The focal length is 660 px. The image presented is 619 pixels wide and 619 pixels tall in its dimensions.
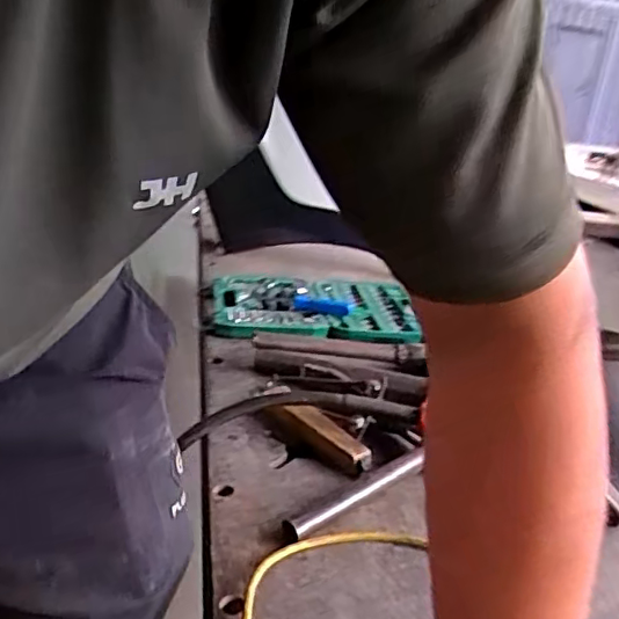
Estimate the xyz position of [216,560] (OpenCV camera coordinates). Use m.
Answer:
(-0.090, 0.243, 0.637)

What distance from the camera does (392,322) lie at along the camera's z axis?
1226 mm

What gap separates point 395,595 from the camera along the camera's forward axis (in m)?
0.62

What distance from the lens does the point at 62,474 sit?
474 mm

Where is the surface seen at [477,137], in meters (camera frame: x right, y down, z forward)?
(0.067, -0.068, 0.262)

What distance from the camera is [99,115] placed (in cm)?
22.6

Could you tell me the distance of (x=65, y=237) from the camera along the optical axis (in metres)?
0.25

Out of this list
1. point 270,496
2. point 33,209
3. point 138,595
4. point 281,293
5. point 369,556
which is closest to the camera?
point 33,209

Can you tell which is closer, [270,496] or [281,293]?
[270,496]

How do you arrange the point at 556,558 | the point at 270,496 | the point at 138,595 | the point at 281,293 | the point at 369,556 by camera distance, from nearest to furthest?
the point at 556,558 < the point at 138,595 < the point at 369,556 < the point at 270,496 < the point at 281,293

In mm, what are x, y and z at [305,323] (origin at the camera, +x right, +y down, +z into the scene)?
(-7, 26, 1171)

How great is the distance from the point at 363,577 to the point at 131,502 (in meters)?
0.25

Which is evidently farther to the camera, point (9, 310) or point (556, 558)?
point (556, 558)

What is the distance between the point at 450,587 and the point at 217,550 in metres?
0.37

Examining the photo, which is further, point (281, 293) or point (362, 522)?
point (281, 293)

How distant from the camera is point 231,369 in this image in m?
1.00

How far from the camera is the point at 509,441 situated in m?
0.31

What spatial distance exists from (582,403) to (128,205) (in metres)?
0.22

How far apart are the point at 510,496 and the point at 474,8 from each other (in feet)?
0.70

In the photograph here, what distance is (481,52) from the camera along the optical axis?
0.25m

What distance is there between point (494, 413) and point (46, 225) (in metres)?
0.21

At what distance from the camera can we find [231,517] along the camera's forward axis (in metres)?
0.70

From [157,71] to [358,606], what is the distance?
52.6 cm
